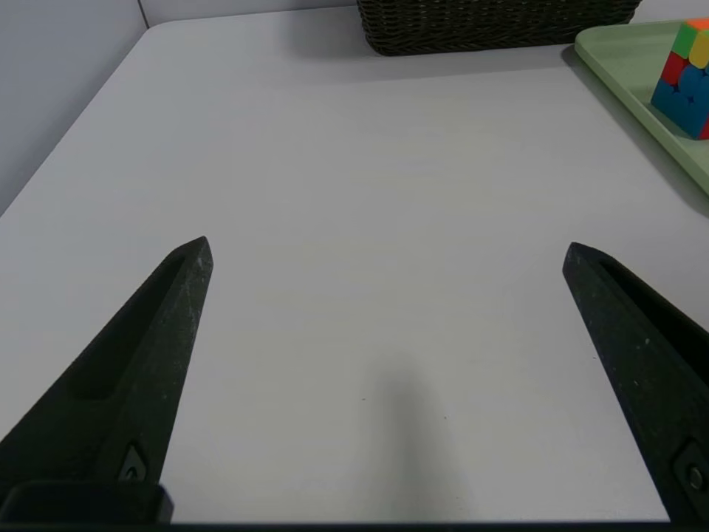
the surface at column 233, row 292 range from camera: 24.1 centimetres.
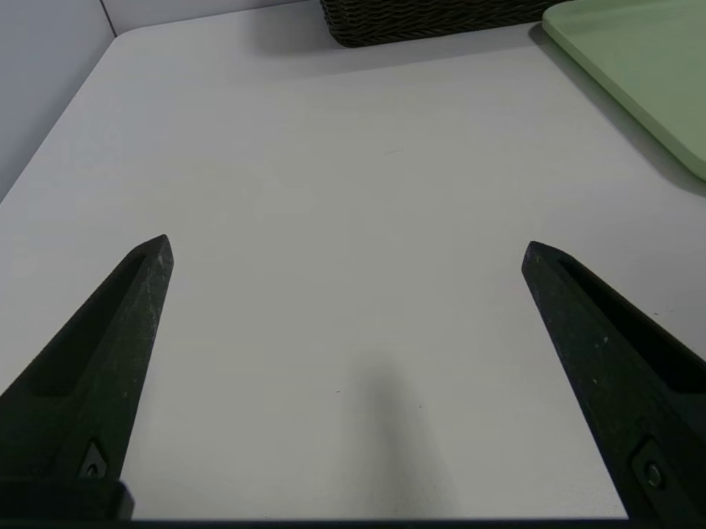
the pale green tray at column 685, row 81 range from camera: 33.9 centimetres.
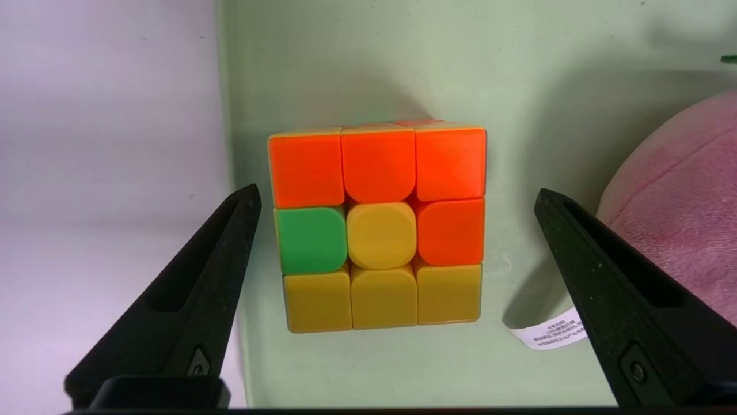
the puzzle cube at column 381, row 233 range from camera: 10.0 centimetres.
